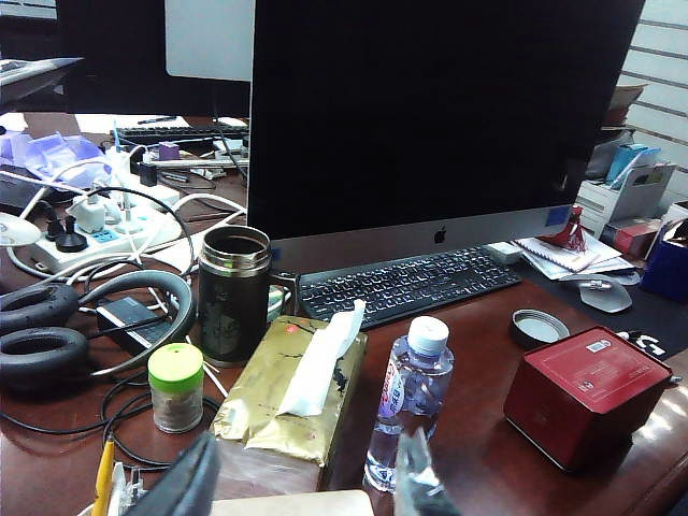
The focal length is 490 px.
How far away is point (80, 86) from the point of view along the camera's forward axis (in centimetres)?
93.7

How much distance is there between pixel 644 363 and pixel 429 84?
425 millimetres

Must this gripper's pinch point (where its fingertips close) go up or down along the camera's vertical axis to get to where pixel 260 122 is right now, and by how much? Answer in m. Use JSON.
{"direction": "up", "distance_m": 0.186}

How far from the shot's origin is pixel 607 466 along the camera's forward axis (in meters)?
0.552

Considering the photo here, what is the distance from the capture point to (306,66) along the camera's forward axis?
1.759ft

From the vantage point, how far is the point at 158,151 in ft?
3.947

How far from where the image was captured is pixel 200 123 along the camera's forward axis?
1357 mm

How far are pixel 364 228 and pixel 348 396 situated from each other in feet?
0.922

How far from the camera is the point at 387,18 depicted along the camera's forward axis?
21.88 inches

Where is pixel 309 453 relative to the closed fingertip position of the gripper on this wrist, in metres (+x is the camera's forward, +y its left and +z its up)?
(0.303, 0.024, -0.123)

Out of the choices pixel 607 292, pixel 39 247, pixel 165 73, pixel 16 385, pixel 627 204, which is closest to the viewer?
pixel 16 385

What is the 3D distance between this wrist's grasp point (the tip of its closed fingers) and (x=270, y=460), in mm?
336

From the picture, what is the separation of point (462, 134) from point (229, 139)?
73.9cm

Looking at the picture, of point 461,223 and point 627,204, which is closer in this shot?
point 461,223

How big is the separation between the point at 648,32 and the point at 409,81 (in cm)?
90.4

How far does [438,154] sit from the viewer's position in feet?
2.297

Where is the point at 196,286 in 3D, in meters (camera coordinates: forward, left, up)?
(0.718, 0.226, -0.044)

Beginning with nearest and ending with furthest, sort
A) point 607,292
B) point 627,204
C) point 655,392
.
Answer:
point 655,392, point 607,292, point 627,204

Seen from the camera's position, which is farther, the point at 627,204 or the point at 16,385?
the point at 627,204

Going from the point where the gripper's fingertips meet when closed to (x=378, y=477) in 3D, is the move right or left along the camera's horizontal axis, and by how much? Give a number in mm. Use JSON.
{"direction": "right", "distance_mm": 37}

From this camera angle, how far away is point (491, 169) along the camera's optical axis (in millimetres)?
776

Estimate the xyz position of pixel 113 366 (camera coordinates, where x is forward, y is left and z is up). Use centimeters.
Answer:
(56.7, 27.3, -12.7)

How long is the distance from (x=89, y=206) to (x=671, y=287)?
102.5cm

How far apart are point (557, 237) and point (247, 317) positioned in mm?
720

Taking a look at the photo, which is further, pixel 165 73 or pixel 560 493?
pixel 165 73

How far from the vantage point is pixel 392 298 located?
30.46 inches

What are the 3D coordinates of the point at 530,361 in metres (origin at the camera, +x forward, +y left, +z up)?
(0.542, -0.199, -0.116)
